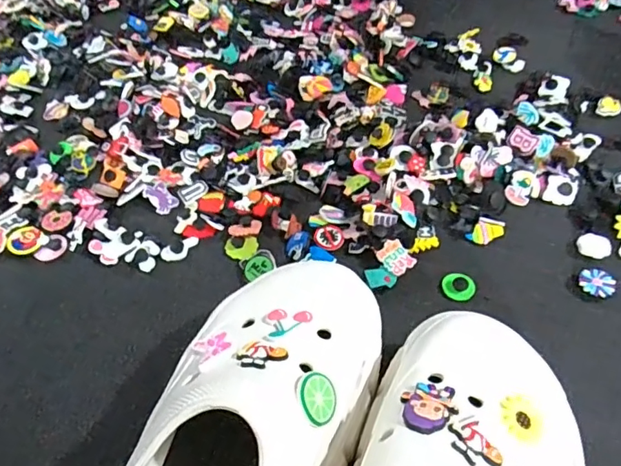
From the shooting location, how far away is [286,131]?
0.515m

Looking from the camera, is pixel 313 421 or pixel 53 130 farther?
pixel 53 130

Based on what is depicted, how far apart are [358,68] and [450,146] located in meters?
0.167

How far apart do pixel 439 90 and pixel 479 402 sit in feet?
1.225

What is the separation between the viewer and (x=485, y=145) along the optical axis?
1.500ft

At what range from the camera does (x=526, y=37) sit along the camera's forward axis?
0.628m

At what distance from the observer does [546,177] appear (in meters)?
0.452

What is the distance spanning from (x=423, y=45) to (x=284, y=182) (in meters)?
0.272

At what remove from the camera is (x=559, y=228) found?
428 millimetres

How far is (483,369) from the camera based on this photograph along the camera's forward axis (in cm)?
26.8

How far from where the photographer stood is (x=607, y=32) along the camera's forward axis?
625mm

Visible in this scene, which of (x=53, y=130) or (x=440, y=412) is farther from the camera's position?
(x=53, y=130)

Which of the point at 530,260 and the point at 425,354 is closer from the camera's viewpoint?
the point at 425,354

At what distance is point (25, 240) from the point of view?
43.1 centimetres

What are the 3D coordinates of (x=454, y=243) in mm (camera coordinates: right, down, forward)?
(118, 9, 421)

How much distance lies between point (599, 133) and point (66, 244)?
49.9 centimetres

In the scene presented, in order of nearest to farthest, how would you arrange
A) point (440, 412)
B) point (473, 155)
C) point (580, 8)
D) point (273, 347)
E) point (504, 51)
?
point (440, 412), point (273, 347), point (473, 155), point (504, 51), point (580, 8)

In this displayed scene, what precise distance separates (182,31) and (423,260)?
432 millimetres

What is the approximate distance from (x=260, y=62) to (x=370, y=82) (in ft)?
0.436

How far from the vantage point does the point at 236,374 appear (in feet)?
0.831

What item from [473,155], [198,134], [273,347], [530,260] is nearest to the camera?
[273,347]

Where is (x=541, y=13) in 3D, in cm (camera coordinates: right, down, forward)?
(29.3, -27.8, 65.4)

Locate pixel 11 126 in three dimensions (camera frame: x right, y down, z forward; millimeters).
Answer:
(-306, -109, 528)
